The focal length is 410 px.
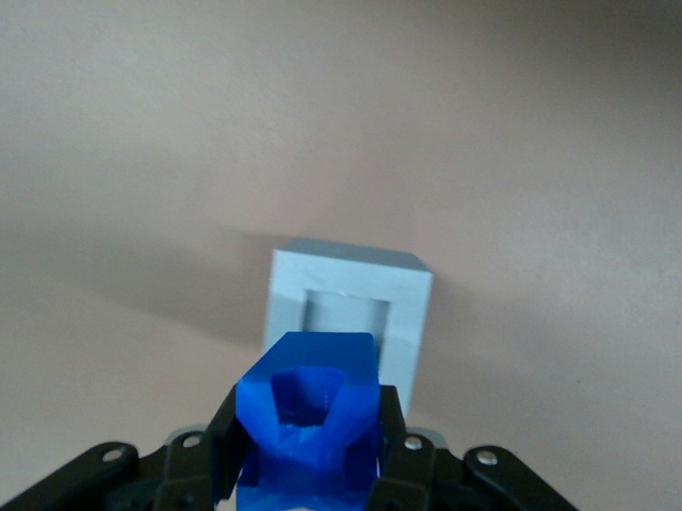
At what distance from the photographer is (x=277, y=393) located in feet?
0.437

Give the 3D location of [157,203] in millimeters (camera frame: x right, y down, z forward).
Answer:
(-140, -39, 303)

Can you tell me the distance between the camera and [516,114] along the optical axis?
0.292m

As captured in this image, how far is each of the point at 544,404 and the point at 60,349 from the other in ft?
1.258

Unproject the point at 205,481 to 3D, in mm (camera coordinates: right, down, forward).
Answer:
(-29, 47, 84)

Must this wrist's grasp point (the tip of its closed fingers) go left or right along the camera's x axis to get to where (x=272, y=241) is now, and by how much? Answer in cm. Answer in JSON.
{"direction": "left", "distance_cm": 4.5}

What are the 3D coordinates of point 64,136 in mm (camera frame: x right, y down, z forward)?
(-205, -87, 296)

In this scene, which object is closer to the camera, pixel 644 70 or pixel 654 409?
pixel 644 70

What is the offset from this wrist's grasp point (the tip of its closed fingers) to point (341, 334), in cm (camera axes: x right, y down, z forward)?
(0.8, -1.7, 3.4)

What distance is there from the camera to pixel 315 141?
296 mm

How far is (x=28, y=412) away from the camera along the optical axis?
32.5 centimetres

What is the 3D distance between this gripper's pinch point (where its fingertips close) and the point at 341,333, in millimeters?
41

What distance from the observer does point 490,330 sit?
31.5cm

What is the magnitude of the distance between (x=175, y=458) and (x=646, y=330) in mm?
348

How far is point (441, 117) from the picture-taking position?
0.961 feet

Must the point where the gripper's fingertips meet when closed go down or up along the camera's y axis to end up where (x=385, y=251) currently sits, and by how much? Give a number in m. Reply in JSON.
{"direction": "up", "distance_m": 0.056}

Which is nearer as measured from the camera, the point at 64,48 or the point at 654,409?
the point at 64,48

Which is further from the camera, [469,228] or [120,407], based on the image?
[120,407]

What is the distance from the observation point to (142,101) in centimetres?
29.3

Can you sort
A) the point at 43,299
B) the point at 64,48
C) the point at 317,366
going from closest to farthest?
the point at 317,366, the point at 64,48, the point at 43,299

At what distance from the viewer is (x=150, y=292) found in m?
0.312

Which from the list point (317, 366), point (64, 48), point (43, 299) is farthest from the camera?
point (43, 299)

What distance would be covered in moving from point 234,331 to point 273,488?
0.211 metres

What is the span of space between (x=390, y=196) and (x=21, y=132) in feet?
0.894

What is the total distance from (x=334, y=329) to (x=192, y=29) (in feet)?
0.756

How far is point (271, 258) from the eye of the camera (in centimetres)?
30.8

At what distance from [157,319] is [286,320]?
139mm
